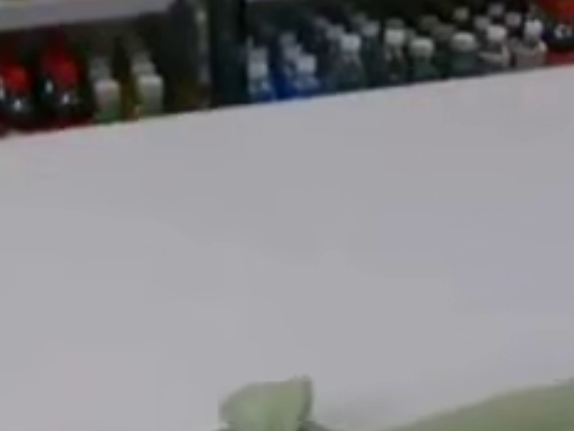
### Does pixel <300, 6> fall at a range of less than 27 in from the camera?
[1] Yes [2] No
[2] No

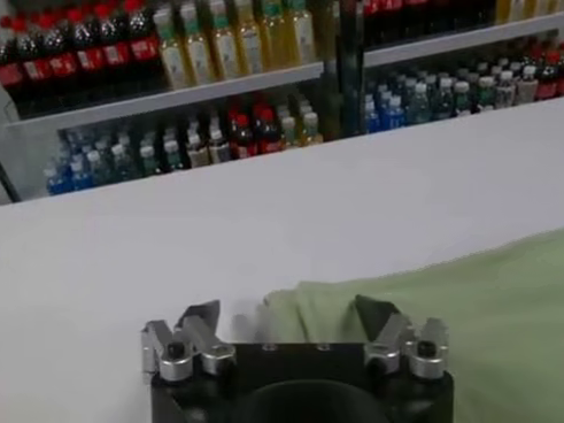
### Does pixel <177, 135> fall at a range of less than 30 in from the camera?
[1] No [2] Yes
[1] No

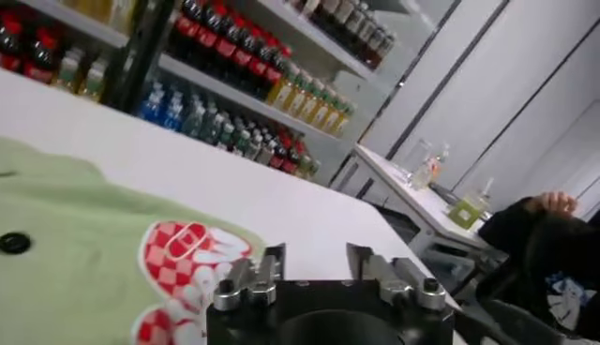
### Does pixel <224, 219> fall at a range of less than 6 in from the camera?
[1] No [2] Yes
[1] No

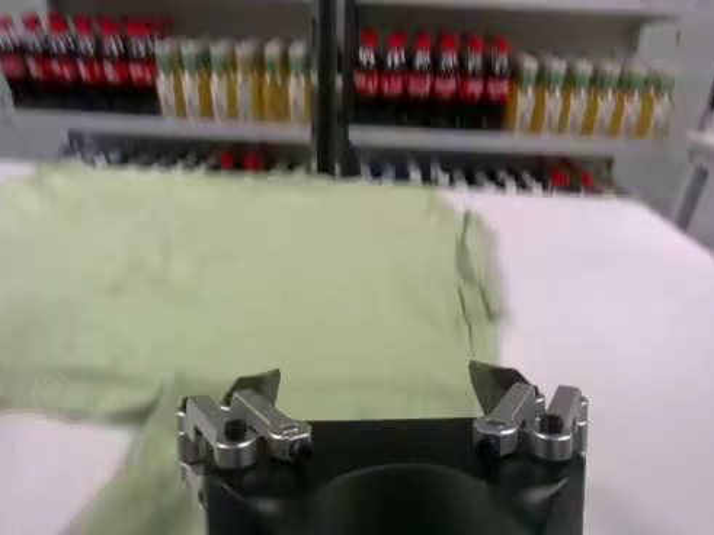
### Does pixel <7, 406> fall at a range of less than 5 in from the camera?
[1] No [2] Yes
[1] No

